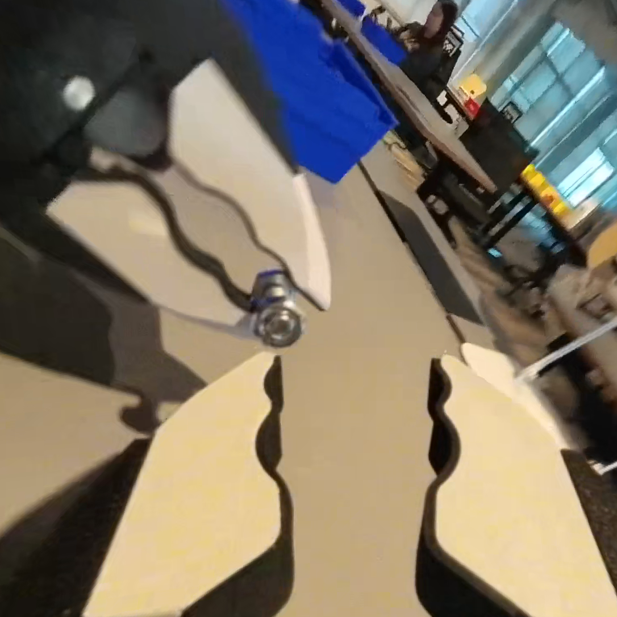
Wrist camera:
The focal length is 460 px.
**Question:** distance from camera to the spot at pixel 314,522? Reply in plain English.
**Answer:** Measured from the camera, the spot at pixel 314,522 is 227 mm away.

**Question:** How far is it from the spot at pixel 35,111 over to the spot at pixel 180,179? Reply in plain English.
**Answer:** The 3D distance between the spot at pixel 35,111 and the spot at pixel 180,179 comes to 249 mm.

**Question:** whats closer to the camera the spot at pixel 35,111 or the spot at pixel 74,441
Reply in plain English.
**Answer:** Of the spot at pixel 35,111 and the spot at pixel 74,441, the shallower in depth is the spot at pixel 35,111.

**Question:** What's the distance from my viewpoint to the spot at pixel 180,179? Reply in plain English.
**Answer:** In camera coordinates, the spot at pixel 180,179 has a depth of 389 mm.

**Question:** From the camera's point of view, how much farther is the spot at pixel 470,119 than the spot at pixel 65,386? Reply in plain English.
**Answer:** The distance from the camera to the spot at pixel 470,119 minus the distance to the spot at pixel 65,386 comes out to 4802 mm.

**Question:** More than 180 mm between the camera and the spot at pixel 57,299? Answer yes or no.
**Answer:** yes

